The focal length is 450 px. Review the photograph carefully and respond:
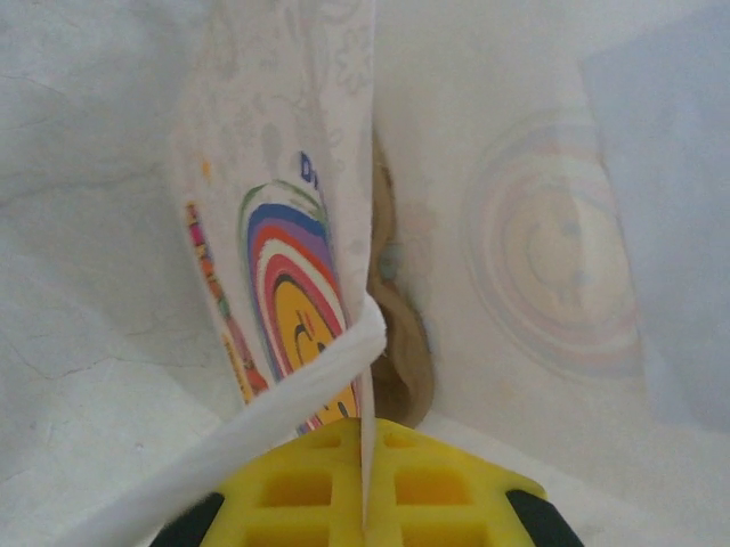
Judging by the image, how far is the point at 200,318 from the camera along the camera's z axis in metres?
0.31

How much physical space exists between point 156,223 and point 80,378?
112 mm

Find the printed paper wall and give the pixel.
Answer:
(285,262)

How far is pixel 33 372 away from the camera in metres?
0.27

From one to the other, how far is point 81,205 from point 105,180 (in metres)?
0.02

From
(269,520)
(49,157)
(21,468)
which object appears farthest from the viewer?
(49,157)

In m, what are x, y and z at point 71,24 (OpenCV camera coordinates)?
(-0.204, -0.178, 0.315)

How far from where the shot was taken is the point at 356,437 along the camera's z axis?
0.08m

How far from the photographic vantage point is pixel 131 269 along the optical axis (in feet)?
0.99

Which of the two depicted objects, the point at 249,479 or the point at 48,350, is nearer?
the point at 249,479

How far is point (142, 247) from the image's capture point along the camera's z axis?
307 millimetres

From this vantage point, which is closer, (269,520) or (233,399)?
(269,520)

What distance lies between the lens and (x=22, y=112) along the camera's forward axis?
293 mm

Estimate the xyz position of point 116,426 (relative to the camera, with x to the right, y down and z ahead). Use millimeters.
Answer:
(-153, 96, 281)

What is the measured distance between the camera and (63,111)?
30.3 cm

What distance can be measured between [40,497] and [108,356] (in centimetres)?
8.6

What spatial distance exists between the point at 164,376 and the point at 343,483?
0.873ft

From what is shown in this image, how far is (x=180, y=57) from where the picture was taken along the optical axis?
34.3cm
